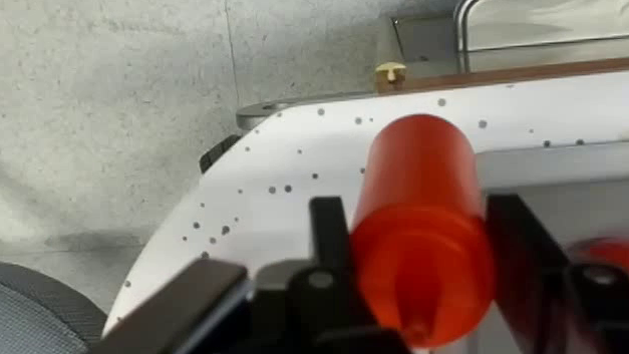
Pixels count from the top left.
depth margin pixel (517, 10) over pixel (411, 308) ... 24 centimetres
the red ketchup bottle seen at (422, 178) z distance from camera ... 17 centimetres
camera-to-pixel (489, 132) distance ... 28 centimetres
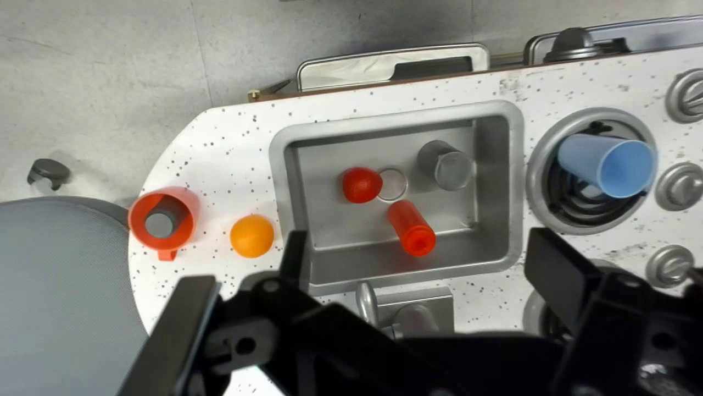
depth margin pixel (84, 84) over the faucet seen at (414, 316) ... 48 centimetres
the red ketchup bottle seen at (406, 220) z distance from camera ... 41 centimetres
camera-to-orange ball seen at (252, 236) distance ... 38 centimetres
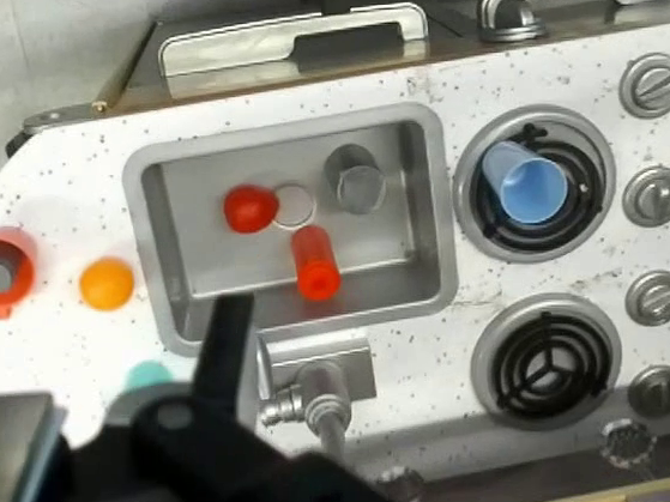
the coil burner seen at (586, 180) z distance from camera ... 69 centimetres
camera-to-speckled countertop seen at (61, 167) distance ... 67 centimetres
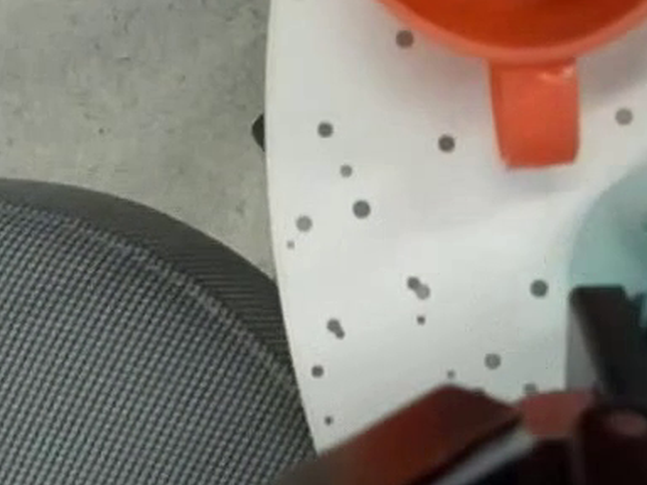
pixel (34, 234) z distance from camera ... 34 centimetres
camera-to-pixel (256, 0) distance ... 78 centimetres
